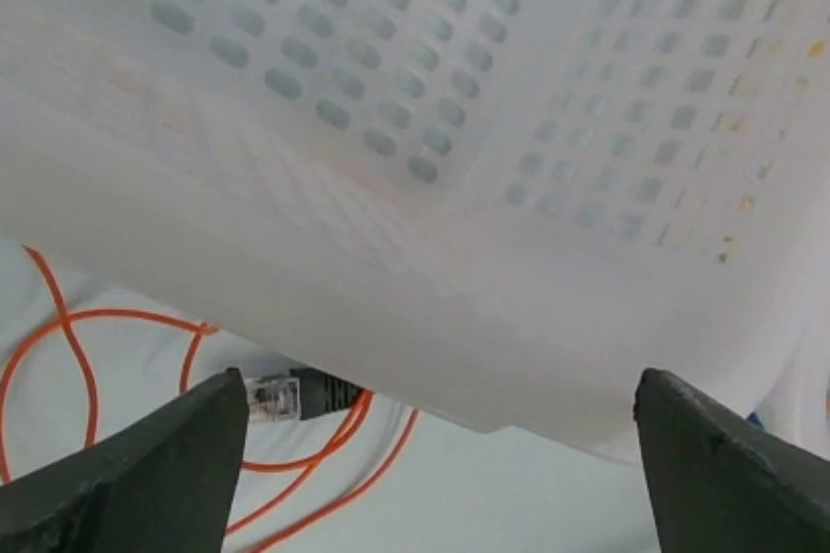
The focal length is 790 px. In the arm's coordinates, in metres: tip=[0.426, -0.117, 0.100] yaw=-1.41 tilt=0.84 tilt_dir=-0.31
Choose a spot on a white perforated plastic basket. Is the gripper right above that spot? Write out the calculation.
White perforated plastic basket: pixel (501, 111)
Where the gripper would land: (437, 390)
Offset right in the picture: about 0.059 m
Offset up in the picture: about 0.058 m
Picture right, in the arm's axes = (cos(yaw), sin(yaw)) = (cos(-1.41), sin(-1.41)) = (0.160, -0.987)
Picture up, in the arm's axes = (-sin(yaw), cos(yaw)) = (0.987, 0.160)
Move = offset right * picture right + offset up * picture up = 0.059 * (0.160, -0.987) + 0.058 * (0.987, 0.160) = (0.067, -0.049) m
Goal = tip + move = (0.426, -0.117) + (0.067, -0.049) = (0.493, -0.166) m
Distance to move = sqrt(0.067^2 + (-0.049)^2) = 0.083 m
Lined up (within 0.02 m)? 0.083 >= 0.02, so no
